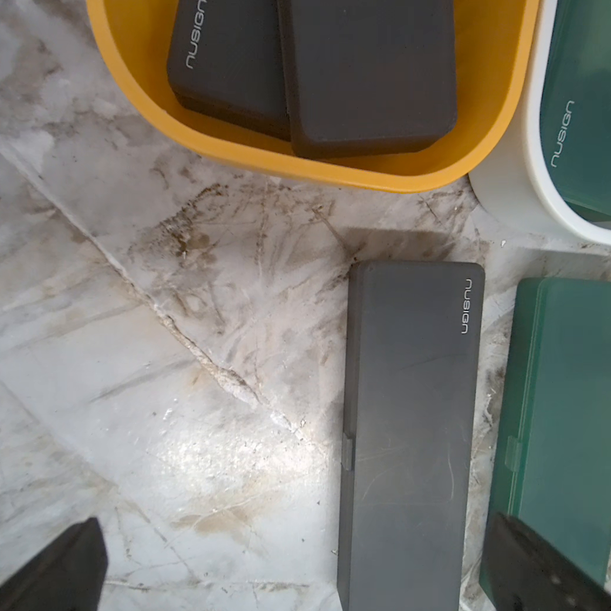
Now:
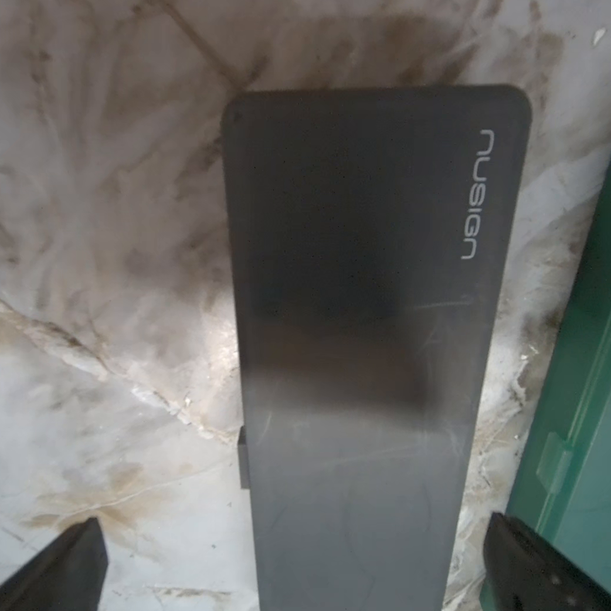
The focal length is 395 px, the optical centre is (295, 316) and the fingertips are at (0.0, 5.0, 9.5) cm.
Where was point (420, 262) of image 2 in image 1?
[444, 334]
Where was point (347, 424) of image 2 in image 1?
[409, 424]
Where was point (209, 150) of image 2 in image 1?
[334, 280]
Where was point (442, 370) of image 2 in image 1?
[457, 393]
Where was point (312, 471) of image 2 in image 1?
[389, 455]
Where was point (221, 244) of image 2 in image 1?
[334, 327]
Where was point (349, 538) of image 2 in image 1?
[409, 513]
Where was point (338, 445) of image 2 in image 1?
[404, 436]
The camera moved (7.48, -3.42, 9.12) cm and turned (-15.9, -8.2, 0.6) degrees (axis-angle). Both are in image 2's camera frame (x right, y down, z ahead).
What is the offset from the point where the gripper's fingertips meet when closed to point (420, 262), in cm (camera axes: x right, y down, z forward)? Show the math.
Same point in image 1: (444, 334)
Lens distortion: small
Without the rotation = (444, 334) rotated by (15.9, 8.2, -0.6) degrees = (518, 218)
Shift in x = 518 - 420 = 98 px
Pixels from centre = 518 - 295 = 223 px
Depth = (focal length × move right - pixels from centre × move ahead) / shift = (395 × 7.48 - 223 × 9.12) / 98 = (2954.6 - 2033.76) / 98 = 920.84 / 98 = 9.4 cm
Right of the camera = (x - centre x) × depth / focal length = (420 - 295) × 9.4 / 395 = 3.0 cm
Down from the camera = (y - centre y) × depth / focal length = (262 - 316) × 9.4 / 395 = -1.3 cm
Offset = (right, down, depth) - fingertips = (3.0, -1.3, 9.4) - (0.0, 5.0, 9.5) = (3.0, -6.3, -0.1) cm
Between the fingers? no
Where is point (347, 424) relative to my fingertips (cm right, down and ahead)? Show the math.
Same point in image 1: (409, 424)
Lens distortion: small
Without the rotation = (409, 424) rotated by (15.9, 8.2, -0.6) degrees = (469, 313)
Shift in x = 469 - 347 = 122 px
Pixels from centre = 469 - 295 = 174 px
Depth = (focal length × move right - pixels from centre × move ahead) / shift = (395 × 7.48 - 174 × 9.12) / 122 = (2954.6 - 1586.88) / 122 = 1367.72 / 122 = 11.2 cm
Right of the camera ≈ 1.5 cm
Down from the camera ≈ 2.8 cm
Offset = (right, down, depth) - fingertips = (1.5, 2.8, 11.2) - (0.0, 5.0, 9.5) = (1.5, -2.2, 1.7) cm
Between the fingers? no
